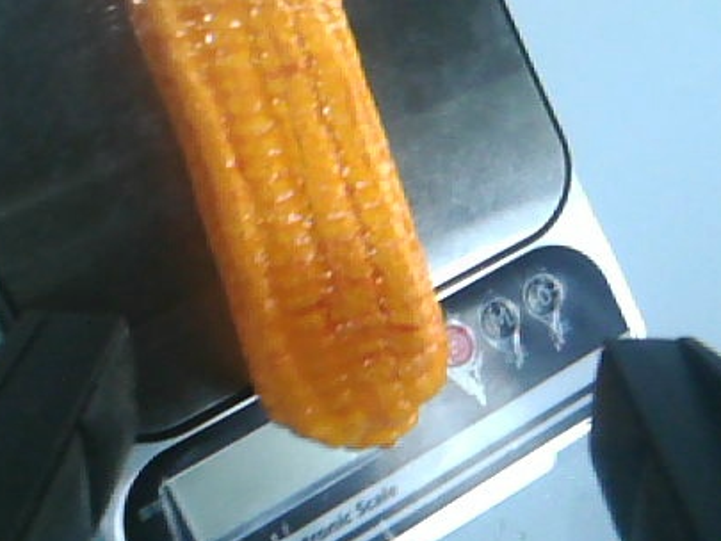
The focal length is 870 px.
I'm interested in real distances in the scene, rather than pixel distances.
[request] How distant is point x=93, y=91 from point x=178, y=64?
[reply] About 36 millimetres
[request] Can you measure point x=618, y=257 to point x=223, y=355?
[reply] About 134 millimetres
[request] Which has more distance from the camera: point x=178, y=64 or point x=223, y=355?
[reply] Point x=223, y=355
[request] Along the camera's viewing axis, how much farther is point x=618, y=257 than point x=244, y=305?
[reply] About 103 millimetres
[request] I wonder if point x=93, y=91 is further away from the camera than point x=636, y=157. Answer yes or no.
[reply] No
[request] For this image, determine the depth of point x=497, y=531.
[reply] About 261 millimetres
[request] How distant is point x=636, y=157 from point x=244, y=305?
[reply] About 156 millimetres
